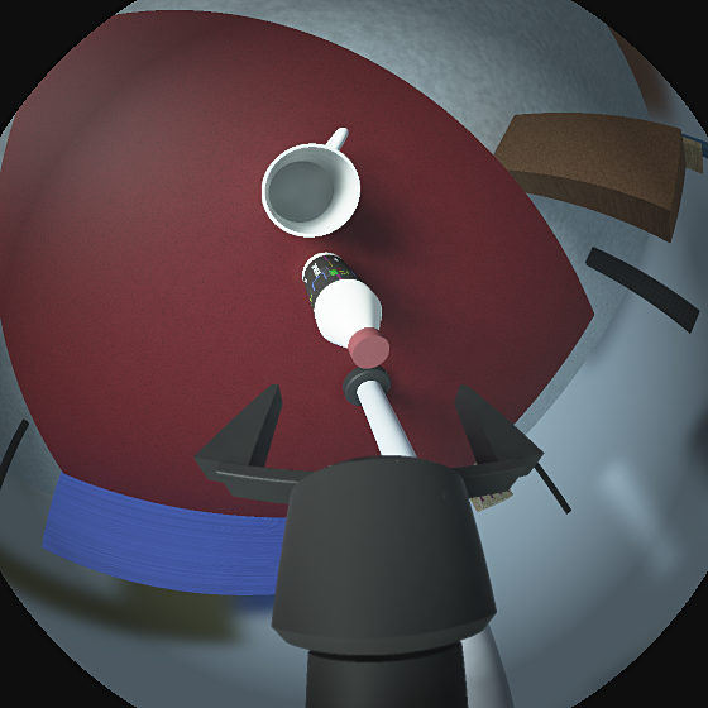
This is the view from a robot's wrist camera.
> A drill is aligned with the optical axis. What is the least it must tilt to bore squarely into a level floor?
39 degrees
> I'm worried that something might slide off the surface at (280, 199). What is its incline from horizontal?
0 degrees
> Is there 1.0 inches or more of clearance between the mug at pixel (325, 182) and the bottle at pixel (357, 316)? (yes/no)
Yes
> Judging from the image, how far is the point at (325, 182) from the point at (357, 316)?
7.7 inches
